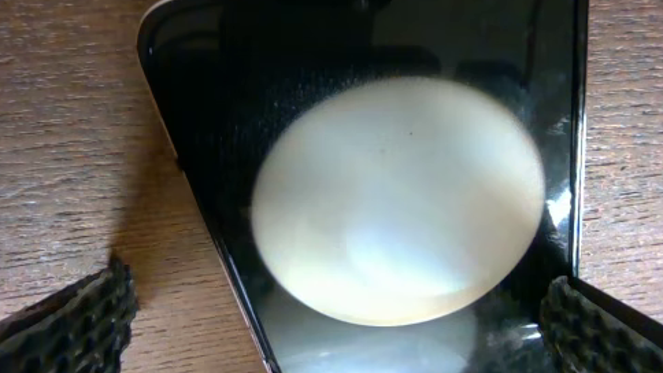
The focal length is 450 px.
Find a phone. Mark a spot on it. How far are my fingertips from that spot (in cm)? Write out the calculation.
Where the fingertips would meet: pixel (343, 297), depth ≈ 9.5 cm
Phone: pixel (454, 6), depth ≈ 7.0 cm
Ahead = object depth − fingertip depth = 7.0 − 9.5 = -2.5 cm
Right of the fingertips ≈ 1.8 cm
Down from the fingertips ≈ -5.5 cm
Straight-line distance = √(ahead² + right² + down²) = √((-2.5)² + 1.8² + (-5.5)²) = 6.3 cm
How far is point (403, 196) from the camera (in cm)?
8.0
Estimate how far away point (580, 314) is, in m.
0.09
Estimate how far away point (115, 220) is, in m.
0.09
